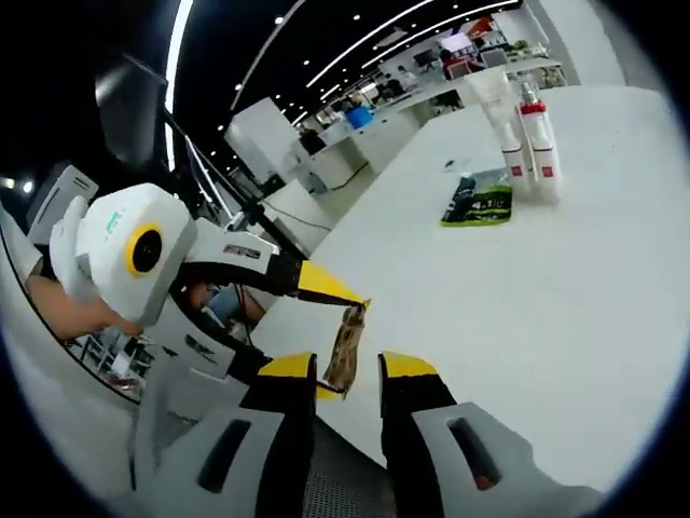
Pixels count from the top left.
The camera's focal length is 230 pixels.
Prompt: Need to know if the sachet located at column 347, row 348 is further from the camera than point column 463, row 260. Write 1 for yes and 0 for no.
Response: 0

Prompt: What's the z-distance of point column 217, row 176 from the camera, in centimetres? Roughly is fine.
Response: Its depth is about 58 centimetres.

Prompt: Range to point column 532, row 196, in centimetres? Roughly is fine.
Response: Approximately 23 centimetres.

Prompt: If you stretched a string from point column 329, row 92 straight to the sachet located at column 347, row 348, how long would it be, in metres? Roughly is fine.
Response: Around 6.08 metres, point to point.

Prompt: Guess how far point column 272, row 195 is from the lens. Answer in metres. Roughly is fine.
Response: That's 2.20 metres.

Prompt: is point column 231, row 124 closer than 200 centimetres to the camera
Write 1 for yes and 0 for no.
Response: 0

